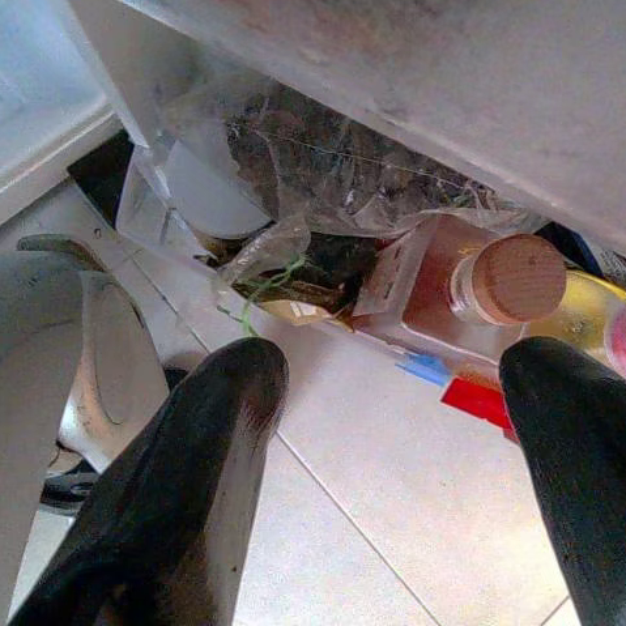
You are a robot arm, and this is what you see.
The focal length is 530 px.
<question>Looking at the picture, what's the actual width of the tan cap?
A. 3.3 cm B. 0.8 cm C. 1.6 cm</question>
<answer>A</answer>
